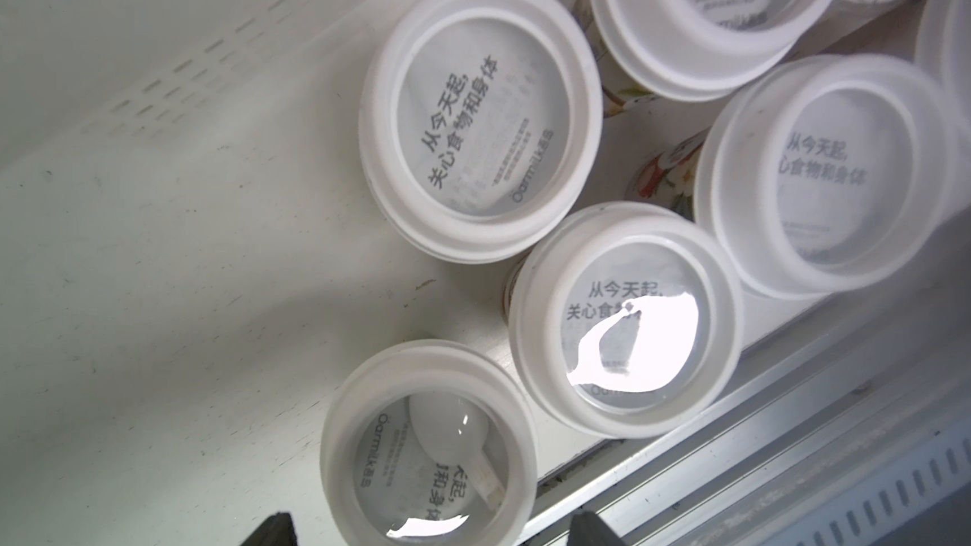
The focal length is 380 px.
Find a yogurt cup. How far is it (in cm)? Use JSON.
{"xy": [481, 121], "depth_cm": 11.4}
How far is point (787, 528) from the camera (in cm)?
22.1
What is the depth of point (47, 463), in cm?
18.3
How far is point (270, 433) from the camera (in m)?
0.189
